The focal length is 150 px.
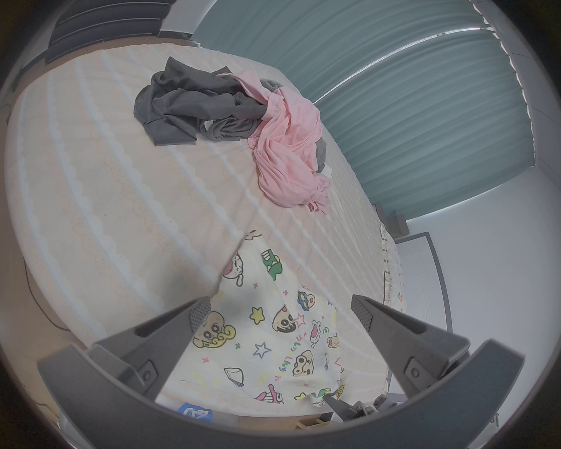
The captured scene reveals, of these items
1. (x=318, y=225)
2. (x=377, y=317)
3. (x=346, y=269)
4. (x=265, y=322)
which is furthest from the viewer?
(x=346, y=269)

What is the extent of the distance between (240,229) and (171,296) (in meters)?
0.148

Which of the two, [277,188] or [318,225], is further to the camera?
[318,225]

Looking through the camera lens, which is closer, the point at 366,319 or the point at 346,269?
the point at 366,319

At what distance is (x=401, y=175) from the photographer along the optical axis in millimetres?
1249

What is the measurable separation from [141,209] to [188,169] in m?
0.099

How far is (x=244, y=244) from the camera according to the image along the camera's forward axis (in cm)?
22.2

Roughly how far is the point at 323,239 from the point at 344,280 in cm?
17.0

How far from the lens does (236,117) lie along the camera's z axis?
0.250 metres

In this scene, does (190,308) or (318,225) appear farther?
(318,225)

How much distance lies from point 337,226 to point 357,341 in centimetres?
43.8

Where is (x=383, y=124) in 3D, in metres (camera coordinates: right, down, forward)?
(0.924, -0.891, 1.032)

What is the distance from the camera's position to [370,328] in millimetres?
67

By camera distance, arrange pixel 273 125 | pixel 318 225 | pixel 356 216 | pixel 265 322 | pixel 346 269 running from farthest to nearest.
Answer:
pixel 356 216, pixel 346 269, pixel 318 225, pixel 273 125, pixel 265 322

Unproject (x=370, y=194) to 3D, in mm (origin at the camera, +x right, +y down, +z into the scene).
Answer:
(1032, -341, 1550)

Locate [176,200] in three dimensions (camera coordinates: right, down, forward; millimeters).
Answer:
(-147, -34, 190)

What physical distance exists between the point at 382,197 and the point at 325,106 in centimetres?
115.0

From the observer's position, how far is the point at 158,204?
17.0cm

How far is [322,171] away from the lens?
0.559 m

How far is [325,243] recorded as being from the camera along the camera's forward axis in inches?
17.32

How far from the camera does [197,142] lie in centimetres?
23.9

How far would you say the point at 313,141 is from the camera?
34.9cm

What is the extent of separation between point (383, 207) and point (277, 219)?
5.845ft
